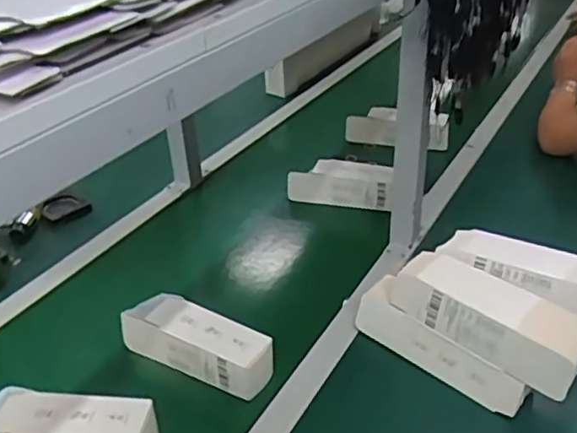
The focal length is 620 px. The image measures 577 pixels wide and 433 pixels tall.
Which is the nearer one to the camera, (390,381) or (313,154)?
(390,381)

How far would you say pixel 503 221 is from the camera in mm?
1323

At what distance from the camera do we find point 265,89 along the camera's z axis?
1634 millimetres

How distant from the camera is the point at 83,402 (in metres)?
0.705

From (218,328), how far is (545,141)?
0.857 meters

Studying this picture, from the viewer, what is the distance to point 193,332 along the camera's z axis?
0.797m

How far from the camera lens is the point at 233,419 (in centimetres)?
89.9

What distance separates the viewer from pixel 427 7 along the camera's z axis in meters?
0.730

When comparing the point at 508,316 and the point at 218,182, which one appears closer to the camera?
the point at 508,316

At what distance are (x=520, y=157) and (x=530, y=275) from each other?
55.5 cm

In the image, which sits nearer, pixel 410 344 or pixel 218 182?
pixel 410 344

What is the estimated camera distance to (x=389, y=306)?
0.812 meters

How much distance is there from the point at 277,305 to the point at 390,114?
47.6 centimetres

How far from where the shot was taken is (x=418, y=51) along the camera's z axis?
78.8 cm

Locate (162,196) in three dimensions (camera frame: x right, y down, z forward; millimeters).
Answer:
(-243, -39, 1210)

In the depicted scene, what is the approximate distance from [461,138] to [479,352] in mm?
649

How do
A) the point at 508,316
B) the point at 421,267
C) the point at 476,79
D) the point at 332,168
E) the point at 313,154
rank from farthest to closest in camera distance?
the point at 313,154, the point at 332,168, the point at 476,79, the point at 421,267, the point at 508,316

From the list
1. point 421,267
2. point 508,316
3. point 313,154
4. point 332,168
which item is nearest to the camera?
point 508,316

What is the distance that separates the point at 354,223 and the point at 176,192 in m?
0.350

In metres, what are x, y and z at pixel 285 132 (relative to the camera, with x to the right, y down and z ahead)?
(-0.006, -0.188, 1.393)

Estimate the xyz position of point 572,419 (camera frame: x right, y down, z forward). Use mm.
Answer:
(344, 246, 745)

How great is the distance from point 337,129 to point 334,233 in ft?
0.997

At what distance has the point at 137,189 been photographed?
118.8 centimetres
